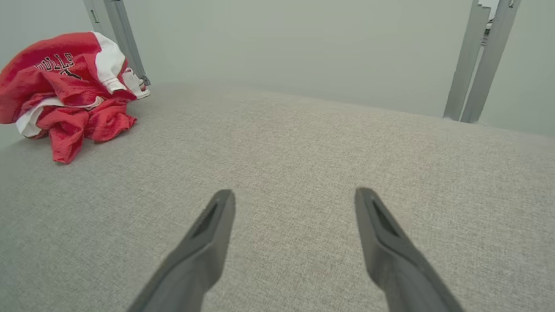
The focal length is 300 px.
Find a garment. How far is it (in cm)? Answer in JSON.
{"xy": [67, 84], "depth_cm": 37.7}
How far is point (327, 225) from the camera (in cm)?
24.6
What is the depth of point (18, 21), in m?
0.677
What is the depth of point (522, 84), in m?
0.586
